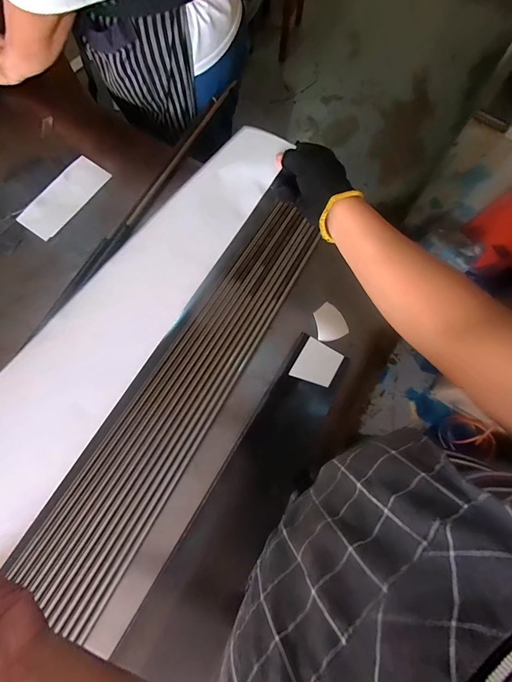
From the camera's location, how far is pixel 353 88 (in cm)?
167.9

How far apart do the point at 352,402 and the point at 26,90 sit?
853mm

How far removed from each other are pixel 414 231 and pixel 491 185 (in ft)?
1.043

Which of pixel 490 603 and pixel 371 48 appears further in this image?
pixel 371 48

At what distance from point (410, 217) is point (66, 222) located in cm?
130.5

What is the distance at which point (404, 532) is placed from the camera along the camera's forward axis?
0.209 m

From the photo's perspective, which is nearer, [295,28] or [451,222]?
[451,222]

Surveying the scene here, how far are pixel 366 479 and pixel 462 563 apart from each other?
0.275 feet

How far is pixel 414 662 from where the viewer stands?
16.1 cm

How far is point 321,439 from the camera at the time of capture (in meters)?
0.500

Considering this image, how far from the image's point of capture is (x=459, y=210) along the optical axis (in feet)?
4.079

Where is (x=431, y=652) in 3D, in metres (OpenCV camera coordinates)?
(0.088, 0.156, 0.160)

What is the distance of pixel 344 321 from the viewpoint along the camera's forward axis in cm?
54.7

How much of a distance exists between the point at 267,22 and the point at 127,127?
1460 millimetres

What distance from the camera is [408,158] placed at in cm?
159.3

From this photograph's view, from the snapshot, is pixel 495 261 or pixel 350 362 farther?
pixel 495 261

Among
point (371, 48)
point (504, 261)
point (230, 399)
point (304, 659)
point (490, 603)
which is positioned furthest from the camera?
point (371, 48)

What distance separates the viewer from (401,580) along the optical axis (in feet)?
0.628

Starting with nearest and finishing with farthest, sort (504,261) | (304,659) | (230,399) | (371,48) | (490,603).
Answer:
(490,603), (304,659), (230,399), (504,261), (371,48)

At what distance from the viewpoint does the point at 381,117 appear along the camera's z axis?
1576 mm

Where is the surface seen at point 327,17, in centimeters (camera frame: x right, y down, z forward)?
(34.6, -157.1, 155.0)

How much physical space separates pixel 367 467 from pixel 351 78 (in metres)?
2.068

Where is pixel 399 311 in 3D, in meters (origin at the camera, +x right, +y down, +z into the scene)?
(0.157, -0.033, 0.350)
